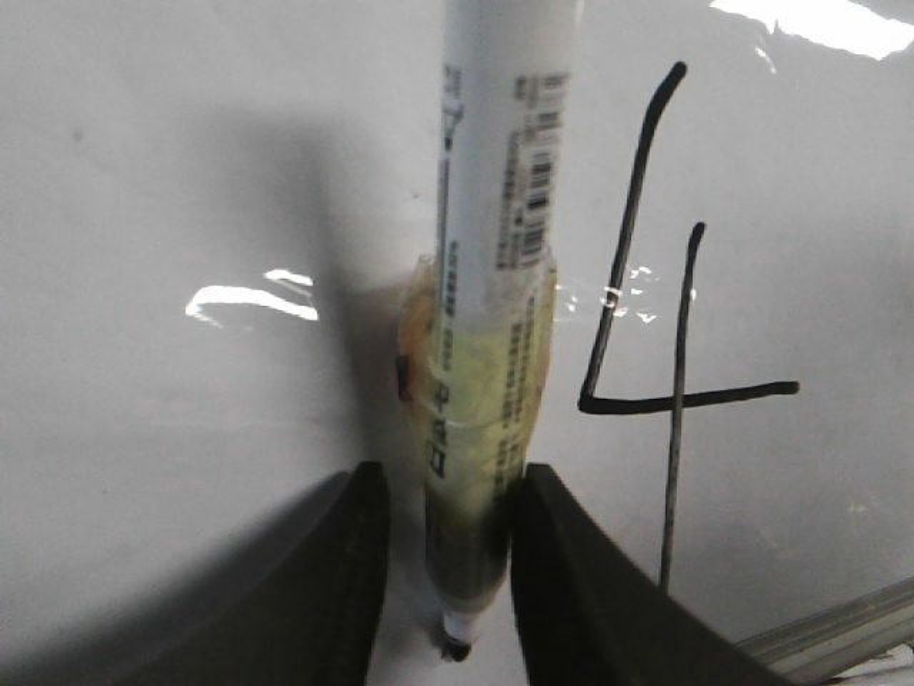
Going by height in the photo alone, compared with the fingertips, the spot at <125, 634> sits lower.
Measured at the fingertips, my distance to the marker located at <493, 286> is 1.8 inches.
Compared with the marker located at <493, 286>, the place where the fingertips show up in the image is lower.
